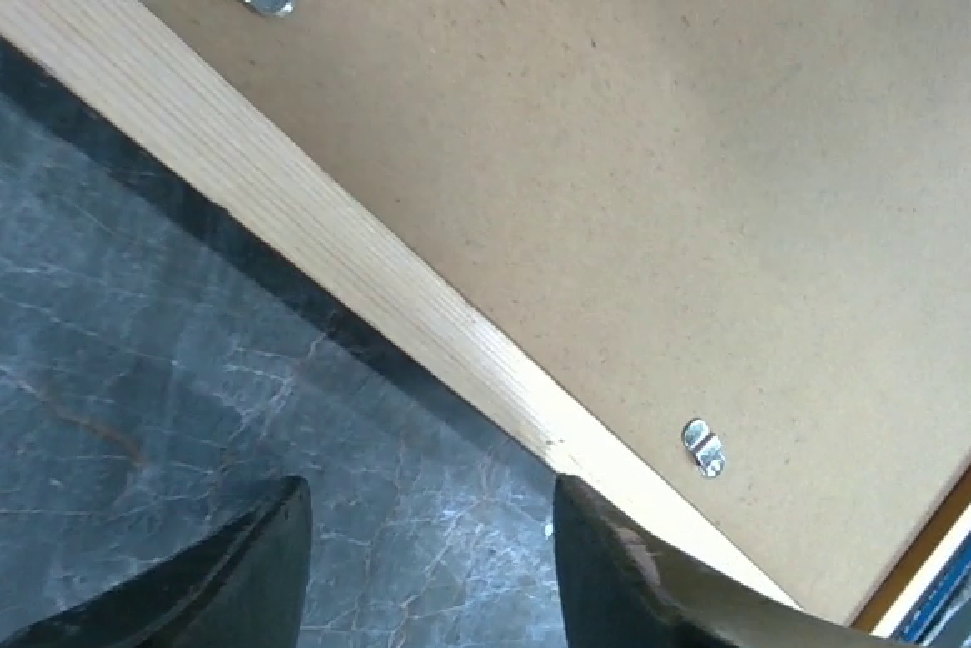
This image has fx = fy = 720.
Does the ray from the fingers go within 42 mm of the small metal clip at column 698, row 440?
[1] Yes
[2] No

2

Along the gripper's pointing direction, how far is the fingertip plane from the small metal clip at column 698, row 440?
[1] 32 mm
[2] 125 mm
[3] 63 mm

1

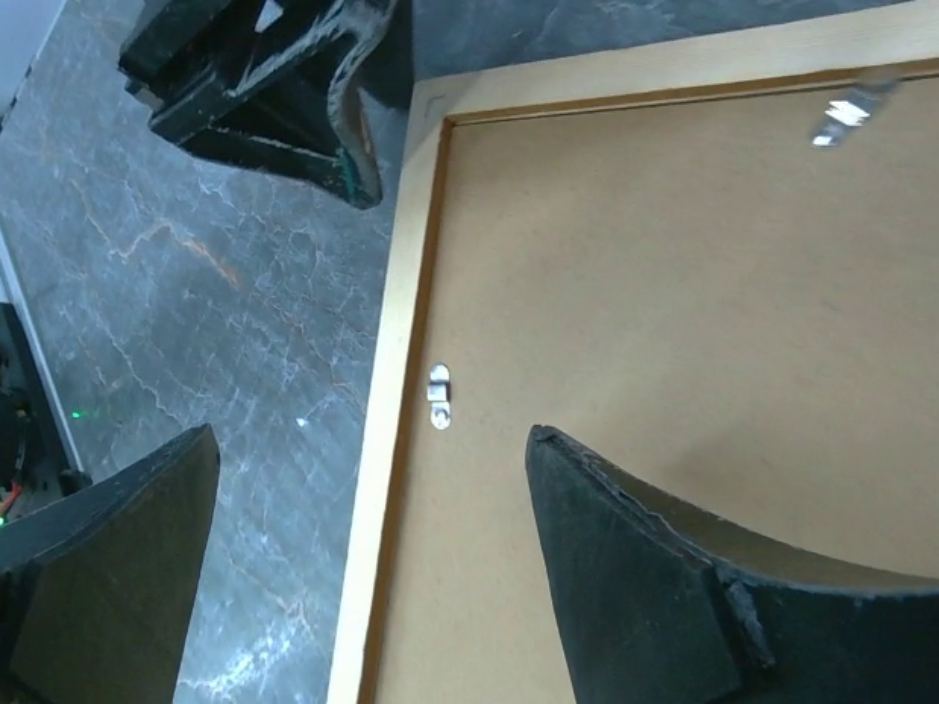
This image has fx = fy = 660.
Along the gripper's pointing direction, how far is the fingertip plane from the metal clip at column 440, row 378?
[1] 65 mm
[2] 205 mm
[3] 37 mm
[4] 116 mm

1

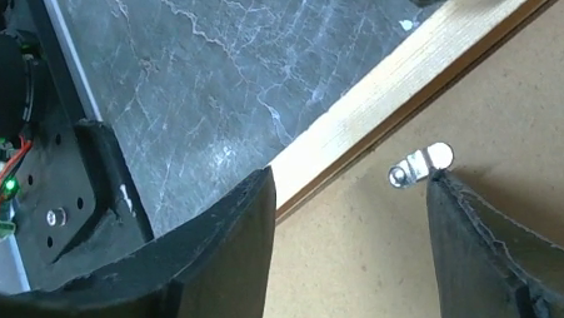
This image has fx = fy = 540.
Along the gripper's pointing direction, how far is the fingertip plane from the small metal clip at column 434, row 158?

7 mm

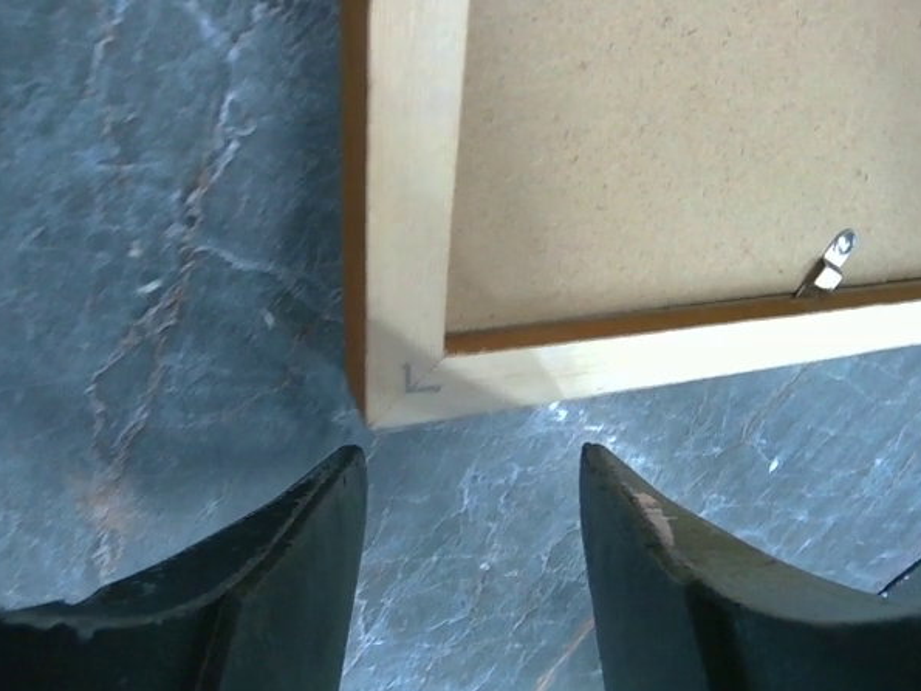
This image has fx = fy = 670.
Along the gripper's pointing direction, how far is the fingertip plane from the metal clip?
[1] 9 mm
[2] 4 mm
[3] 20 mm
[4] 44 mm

4

